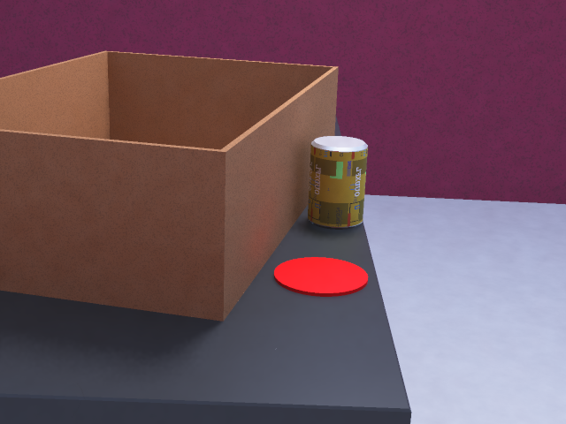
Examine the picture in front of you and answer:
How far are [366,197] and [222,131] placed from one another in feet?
8.328

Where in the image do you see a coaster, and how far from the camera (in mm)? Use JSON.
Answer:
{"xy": [320, 276], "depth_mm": 909}

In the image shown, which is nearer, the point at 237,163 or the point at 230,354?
the point at 230,354

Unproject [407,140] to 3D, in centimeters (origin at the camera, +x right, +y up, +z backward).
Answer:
(57.6, 33.0, -381.7)

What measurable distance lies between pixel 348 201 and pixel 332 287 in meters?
0.205

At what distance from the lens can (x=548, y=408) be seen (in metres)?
2.128

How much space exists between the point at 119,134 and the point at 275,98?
28.7 centimetres

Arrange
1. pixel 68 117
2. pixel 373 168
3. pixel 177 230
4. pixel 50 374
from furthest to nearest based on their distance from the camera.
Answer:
pixel 373 168 > pixel 68 117 > pixel 177 230 > pixel 50 374

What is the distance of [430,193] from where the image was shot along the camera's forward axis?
12.759 ft

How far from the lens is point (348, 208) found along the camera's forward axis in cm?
106.5

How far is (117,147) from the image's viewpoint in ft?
2.543

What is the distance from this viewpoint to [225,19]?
12.099 ft

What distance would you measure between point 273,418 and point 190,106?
80.5 centimetres

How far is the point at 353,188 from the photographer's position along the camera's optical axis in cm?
105.9

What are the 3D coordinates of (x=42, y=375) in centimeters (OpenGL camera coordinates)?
(-20.2, -13.8, -69.2)

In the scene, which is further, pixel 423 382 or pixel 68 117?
pixel 423 382

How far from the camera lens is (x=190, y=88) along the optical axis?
4.489 ft

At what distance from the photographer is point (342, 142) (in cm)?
106.8
